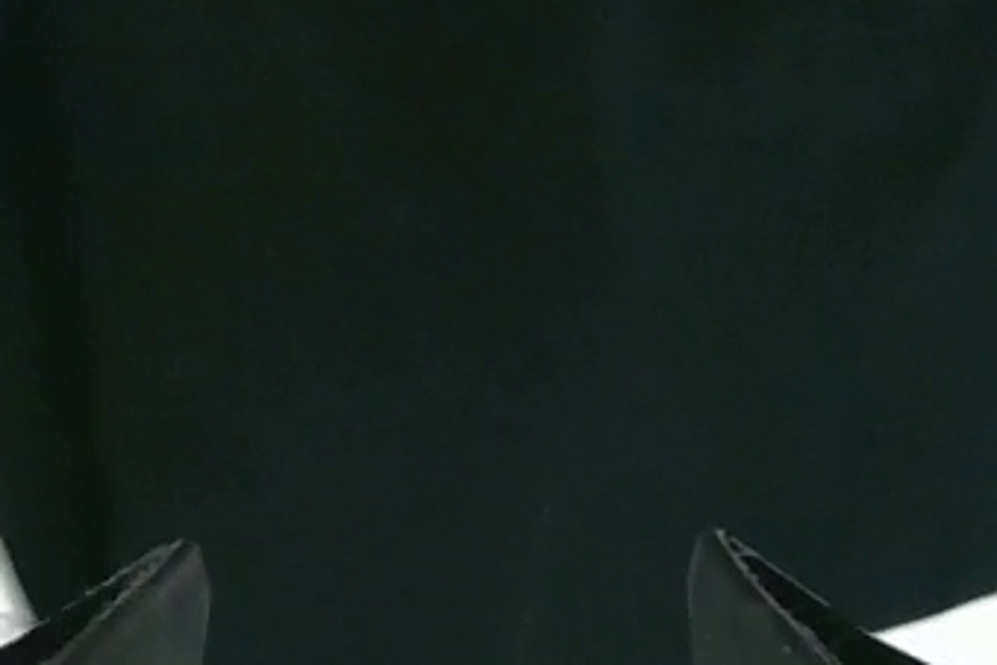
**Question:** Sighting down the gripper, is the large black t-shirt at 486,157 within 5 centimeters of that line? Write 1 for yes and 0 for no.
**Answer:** 1

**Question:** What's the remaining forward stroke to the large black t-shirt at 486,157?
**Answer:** Roughly 12 centimeters ahead of the tips.

